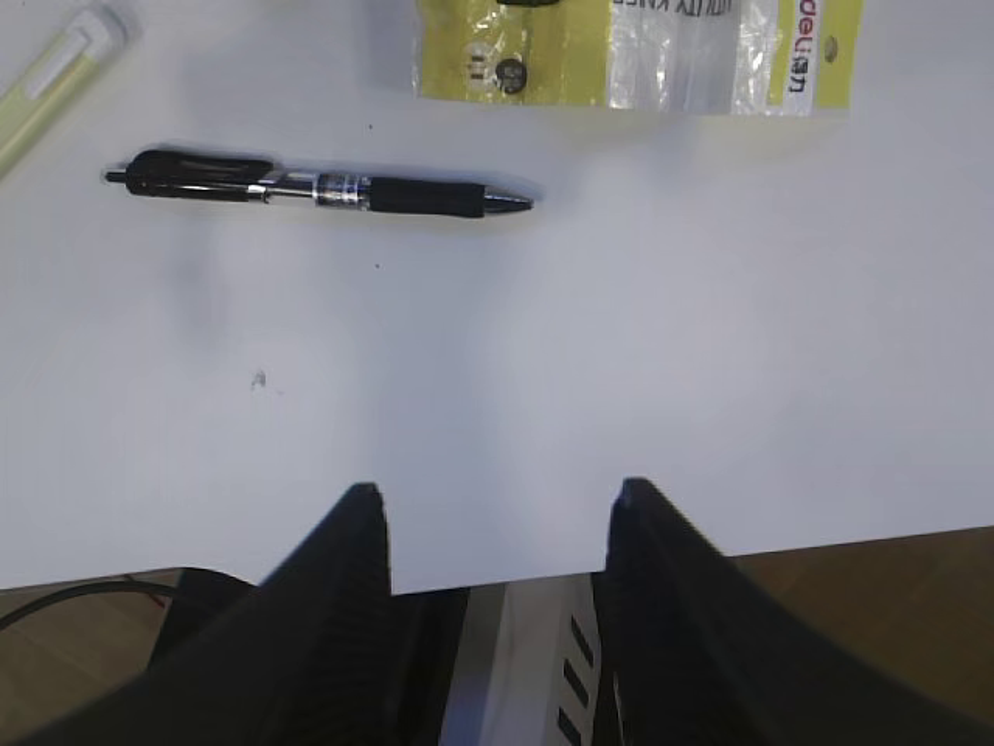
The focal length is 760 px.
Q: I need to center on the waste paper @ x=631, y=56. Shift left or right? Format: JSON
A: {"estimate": "right"}
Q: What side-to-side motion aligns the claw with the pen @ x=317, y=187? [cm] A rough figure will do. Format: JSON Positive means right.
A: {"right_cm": -6}
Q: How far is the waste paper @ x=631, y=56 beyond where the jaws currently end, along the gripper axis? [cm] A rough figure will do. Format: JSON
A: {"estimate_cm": 14}
